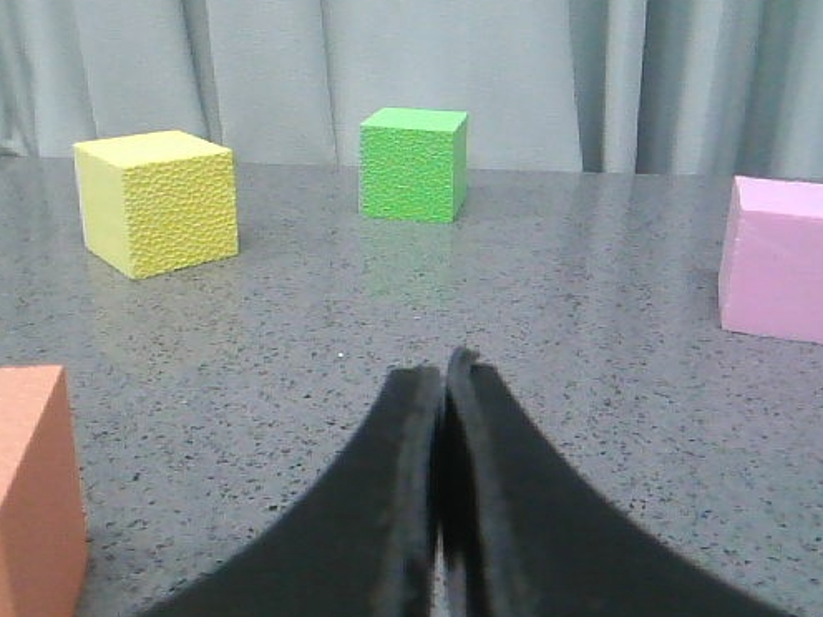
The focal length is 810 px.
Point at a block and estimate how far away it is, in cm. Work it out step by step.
Location: (158, 191)
Edge pixels: (82, 212), (234, 195)
Span in pixels = √((234 - 82)² + (212 - 195)²) = 153 px
Actual span ≈ 8.2 cm
Distance = focal length · actual span / span in pixels = 810 · 8.2 / 153 = 43.4 cm
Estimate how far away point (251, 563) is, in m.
0.068
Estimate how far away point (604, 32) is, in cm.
63.3
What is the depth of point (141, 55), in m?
0.616
